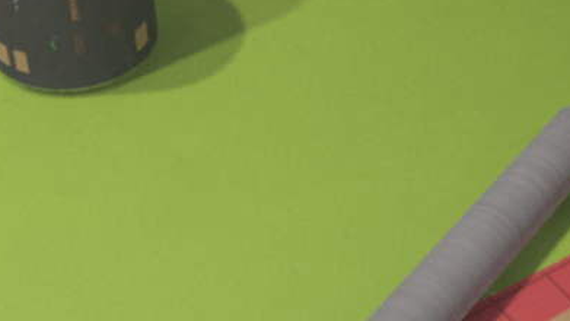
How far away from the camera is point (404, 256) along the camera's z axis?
52.6 centimetres

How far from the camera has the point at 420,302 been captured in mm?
476

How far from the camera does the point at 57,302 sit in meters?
0.515

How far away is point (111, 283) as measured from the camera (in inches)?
20.50

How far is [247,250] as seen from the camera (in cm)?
53.1

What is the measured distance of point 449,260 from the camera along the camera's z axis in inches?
19.27

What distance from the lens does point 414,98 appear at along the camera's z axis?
59.3 centimetres

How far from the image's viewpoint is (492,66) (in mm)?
607

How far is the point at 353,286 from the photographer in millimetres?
516
